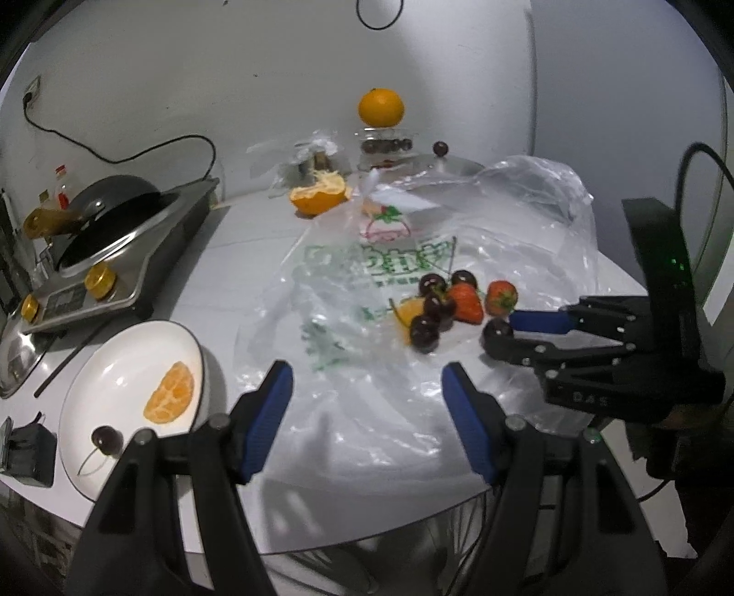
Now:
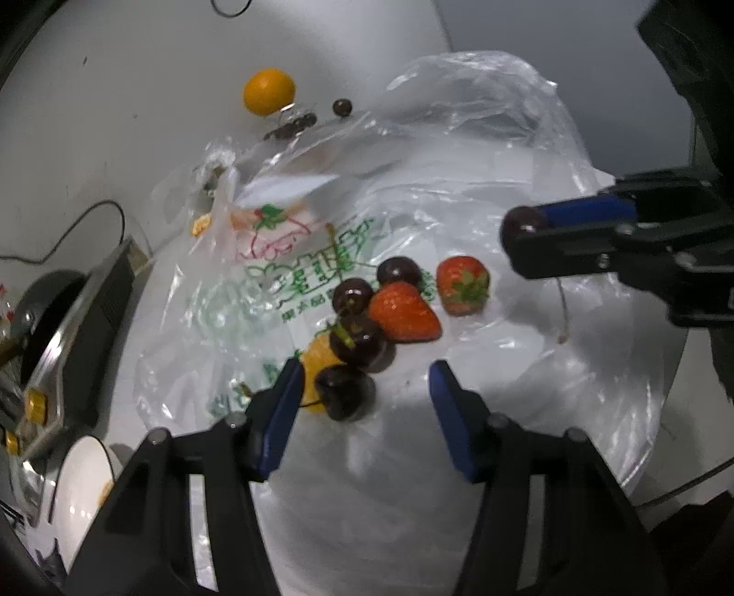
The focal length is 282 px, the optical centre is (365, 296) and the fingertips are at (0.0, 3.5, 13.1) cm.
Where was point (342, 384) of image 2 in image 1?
[430, 325]
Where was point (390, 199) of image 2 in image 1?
[466, 233]
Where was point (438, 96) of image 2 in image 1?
[521, 180]
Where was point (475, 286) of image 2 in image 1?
[510, 299]
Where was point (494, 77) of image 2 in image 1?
[557, 183]
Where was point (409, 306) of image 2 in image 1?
[471, 298]
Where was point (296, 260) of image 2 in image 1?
[387, 250]
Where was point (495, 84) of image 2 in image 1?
[556, 187]
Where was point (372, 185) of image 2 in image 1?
[458, 220]
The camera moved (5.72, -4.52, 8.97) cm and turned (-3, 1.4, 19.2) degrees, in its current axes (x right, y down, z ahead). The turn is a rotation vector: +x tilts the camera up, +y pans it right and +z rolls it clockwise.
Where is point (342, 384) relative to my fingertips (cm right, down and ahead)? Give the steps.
In image 1: (430, 325)
Lens distortion: small
Without the rotation = (430, 325) rotated by (3, -1.4, -19.2) degrees = (426, 289)
Parallax in y = 289 − 384 = -95 px
Pixels from centre = 289 − 296 = -7 px
Depth = (focal length × move down − pixels from centre × move ahead) ÷ parallax = (282 × (-4.52) − (-7) × 8.97) ÷ (-95) = (-1274.64 − (-62.79)) ÷ (-95) = -1211.85 ÷ (-95) = 12.8 cm
Right of the camera ≈ -1.1 cm
Down from the camera ≈ 4.1 cm
Offset = (right, down, depth) − fingertips = (-1.1, 4.1, 12.8) − (0.0, 3.5, 13.1) = (-1.1, 0.6, -0.3) cm
Between the fingers? yes
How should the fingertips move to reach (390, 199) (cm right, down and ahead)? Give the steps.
In image 1: (466, 233)
Lens distortion: too large to triangulate
Estimated depth ≈ 21.9 cm
Right of the camera ≈ 2.1 cm
Down from the camera ≈ -7.9 cm
Offset = (right, down, depth) − fingertips = (2.1, -7.9, 21.9) − (0.0, 3.5, 13.1) = (2.1, -11.4, 8.8) cm
Between the fingers? no
